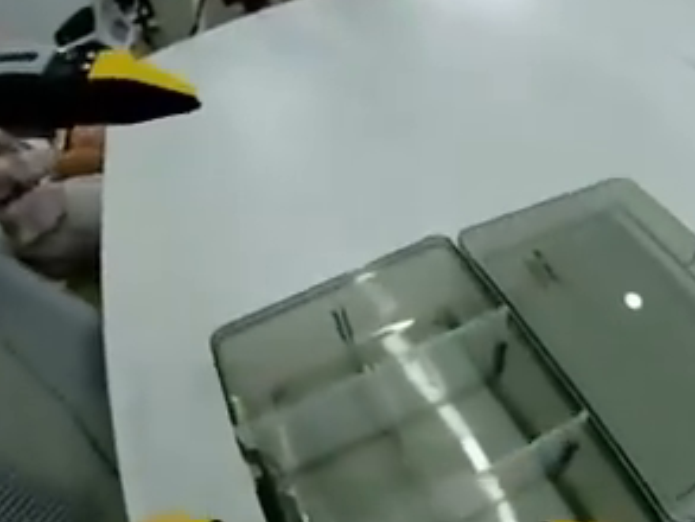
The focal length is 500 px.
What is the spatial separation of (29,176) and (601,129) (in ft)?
3.43

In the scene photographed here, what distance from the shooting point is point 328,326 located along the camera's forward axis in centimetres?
22.8

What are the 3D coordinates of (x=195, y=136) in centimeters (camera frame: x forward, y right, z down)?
(43.8, -14.0, -11.6)

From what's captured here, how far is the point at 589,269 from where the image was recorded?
0.704ft

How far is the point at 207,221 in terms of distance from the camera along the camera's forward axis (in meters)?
0.34

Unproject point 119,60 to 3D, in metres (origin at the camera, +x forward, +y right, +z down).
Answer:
(0.178, -0.093, -0.083)

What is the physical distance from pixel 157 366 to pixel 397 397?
136 mm

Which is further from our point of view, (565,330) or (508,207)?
(508,207)

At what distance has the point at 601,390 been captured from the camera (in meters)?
0.17

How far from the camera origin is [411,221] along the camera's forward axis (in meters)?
0.30

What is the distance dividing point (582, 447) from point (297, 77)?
1.413 ft

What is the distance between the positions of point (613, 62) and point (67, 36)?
248.8 cm

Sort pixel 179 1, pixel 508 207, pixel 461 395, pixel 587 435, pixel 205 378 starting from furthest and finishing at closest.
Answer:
pixel 179 1 → pixel 508 207 → pixel 205 378 → pixel 461 395 → pixel 587 435

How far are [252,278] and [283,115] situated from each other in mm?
194

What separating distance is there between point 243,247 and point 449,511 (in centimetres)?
20.5

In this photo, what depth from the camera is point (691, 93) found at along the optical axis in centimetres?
35.3

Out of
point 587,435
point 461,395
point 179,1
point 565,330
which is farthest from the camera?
point 179,1

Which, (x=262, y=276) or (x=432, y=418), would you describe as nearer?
(x=432, y=418)

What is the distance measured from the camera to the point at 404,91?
0.42 m

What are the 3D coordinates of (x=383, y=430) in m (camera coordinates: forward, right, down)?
(0.210, 0.015, 0.074)

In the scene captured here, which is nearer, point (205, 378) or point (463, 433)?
point (463, 433)

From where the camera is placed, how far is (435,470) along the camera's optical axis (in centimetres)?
19.2

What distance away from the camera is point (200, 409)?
0.24 metres
